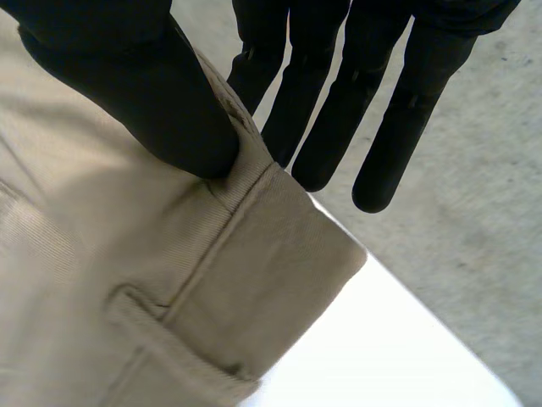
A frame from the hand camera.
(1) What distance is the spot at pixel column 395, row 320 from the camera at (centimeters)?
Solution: Maybe 54.1 centimeters.
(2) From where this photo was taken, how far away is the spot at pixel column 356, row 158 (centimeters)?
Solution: Depth: 66.1 centimeters.
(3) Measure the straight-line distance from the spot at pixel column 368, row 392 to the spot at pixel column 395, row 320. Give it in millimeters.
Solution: About 168 millimeters apart.
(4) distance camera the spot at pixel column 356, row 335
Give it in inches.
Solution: Around 18.4 inches.
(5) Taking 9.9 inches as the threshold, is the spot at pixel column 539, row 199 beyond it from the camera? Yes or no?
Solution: yes
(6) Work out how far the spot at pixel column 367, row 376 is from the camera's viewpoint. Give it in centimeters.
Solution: That's 42.1 centimeters.
